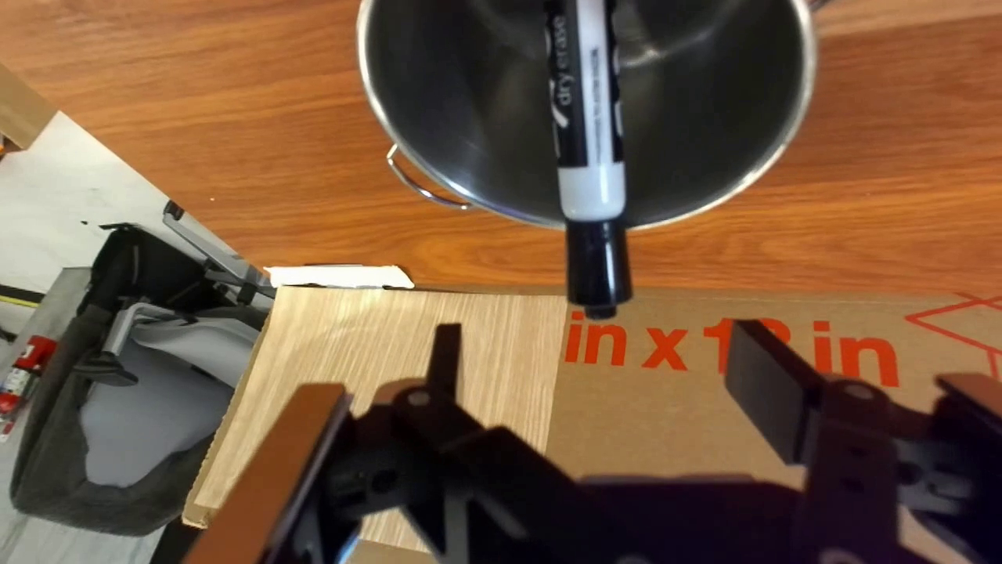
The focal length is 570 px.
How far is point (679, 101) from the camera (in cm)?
16.4
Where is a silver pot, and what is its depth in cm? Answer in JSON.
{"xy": [477, 137], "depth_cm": 17.1}
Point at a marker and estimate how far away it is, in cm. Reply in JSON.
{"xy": [592, 102], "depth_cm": 13.5}
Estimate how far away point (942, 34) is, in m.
0.160
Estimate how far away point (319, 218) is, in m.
0.329
